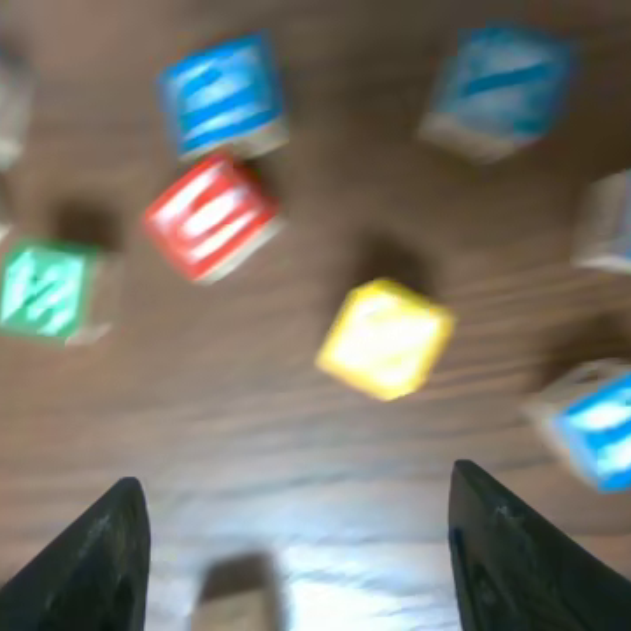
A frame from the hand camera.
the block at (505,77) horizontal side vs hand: Right.
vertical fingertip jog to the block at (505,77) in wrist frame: 64 millimetres up.
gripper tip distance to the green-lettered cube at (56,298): 135 millimetres.
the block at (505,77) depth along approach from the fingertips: 123 millimetres.
